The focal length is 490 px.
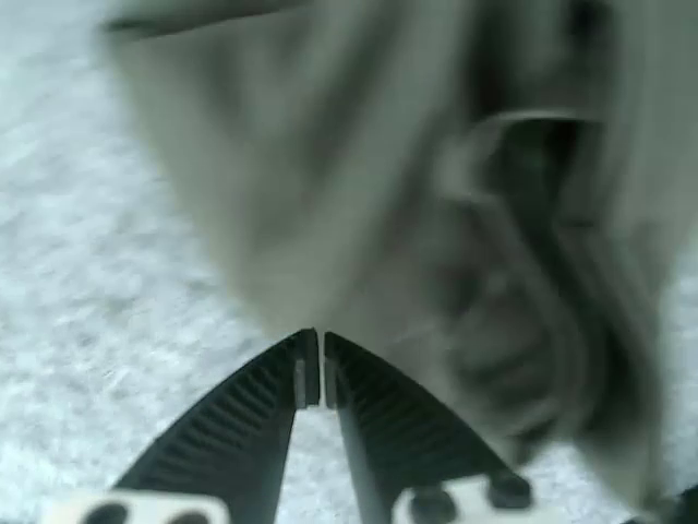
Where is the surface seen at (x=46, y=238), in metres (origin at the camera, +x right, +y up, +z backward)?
(-0.089, 0.006, -0.151)

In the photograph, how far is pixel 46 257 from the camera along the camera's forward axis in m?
0.155

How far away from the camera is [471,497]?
0.075m

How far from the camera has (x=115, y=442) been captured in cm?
20.9

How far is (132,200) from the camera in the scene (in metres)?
0.145

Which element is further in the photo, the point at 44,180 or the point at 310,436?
the point at 310,436

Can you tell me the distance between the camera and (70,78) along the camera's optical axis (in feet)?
0.419

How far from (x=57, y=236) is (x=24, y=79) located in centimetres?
4.6

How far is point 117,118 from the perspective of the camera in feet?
0.435

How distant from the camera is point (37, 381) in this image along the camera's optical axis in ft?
0.618

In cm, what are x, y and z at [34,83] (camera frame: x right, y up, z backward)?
(-7.8, 4.5, -12.8)

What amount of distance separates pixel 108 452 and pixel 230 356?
0.268ft

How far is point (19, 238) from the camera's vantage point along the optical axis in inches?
5.94

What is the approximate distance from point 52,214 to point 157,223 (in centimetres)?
3.0

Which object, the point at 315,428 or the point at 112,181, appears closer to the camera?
the point at 112,181

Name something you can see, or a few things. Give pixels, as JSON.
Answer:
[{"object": "dark shirt", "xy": [435, 197]}]

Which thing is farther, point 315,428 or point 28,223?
point 315,428

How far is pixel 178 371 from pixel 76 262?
5.6cm
